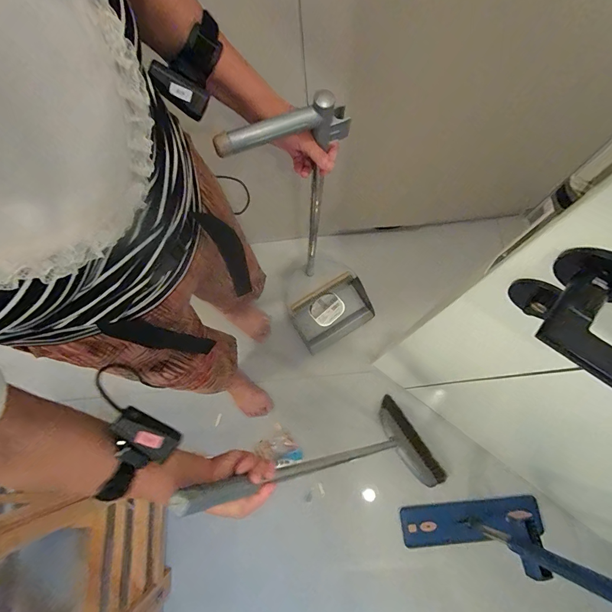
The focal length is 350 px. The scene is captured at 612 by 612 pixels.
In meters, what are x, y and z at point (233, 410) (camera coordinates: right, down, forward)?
(-0.260, 0.376, 1.271)

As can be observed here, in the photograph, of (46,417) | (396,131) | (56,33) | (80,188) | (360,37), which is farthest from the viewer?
(396,131)

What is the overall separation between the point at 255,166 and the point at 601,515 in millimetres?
1230

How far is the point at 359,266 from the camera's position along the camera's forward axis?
55.38 inches

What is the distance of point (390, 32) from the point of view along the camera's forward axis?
0.723 meters

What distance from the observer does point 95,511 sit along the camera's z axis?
1.072 m

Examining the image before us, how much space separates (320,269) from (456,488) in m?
0.856

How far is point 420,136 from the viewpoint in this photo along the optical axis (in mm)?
888

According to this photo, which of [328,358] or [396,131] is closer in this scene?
[396,131]

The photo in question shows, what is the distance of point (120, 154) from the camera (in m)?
0.244

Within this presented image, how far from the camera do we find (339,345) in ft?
4.407

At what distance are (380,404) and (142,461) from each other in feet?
3.185

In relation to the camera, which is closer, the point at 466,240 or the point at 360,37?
the point at 360,37

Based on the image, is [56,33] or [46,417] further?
[46,417]

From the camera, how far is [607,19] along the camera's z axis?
17.34 inches

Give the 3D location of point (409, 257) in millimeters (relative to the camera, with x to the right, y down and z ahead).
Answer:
(387, -183, 1329)

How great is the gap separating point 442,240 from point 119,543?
1.469 m

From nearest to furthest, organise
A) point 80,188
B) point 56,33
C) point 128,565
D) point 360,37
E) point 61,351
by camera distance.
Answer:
point 56,33 → point 80,188 → point 61,351 → point 360,37 → point 128,565

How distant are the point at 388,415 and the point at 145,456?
91.5 cm

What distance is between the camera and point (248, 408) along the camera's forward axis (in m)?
1.215

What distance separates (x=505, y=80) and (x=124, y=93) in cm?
70.2

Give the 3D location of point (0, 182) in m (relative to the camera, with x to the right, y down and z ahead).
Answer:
(-0.157, -0.063, 0.183)

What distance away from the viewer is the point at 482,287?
1.215ft
